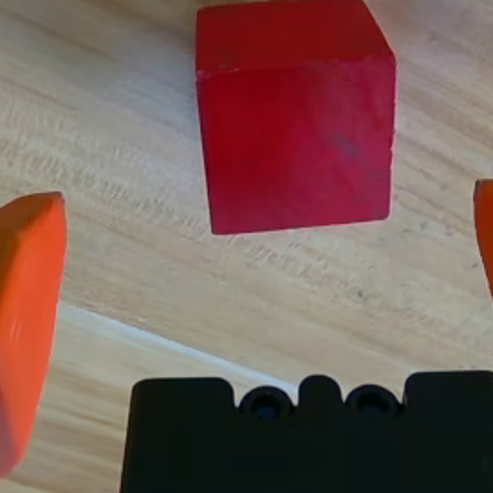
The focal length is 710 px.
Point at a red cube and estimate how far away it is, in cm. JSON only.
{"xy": [295, 73], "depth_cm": 14.0}
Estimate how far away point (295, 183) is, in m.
0.152
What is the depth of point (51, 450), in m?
0.258
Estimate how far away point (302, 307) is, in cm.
22.6
